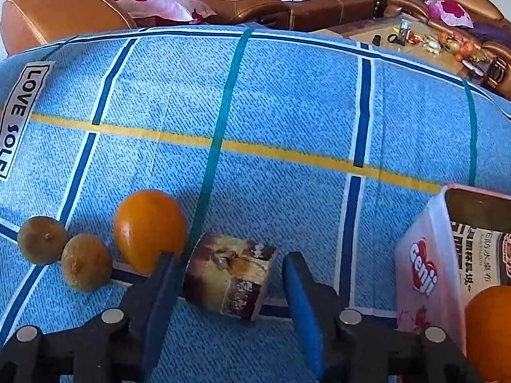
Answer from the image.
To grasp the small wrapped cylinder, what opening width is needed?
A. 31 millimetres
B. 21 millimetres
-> A.
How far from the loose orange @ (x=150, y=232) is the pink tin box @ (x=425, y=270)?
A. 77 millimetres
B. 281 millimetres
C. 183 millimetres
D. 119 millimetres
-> D.
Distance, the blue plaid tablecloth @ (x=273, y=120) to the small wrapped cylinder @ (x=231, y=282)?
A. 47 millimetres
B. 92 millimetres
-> B.
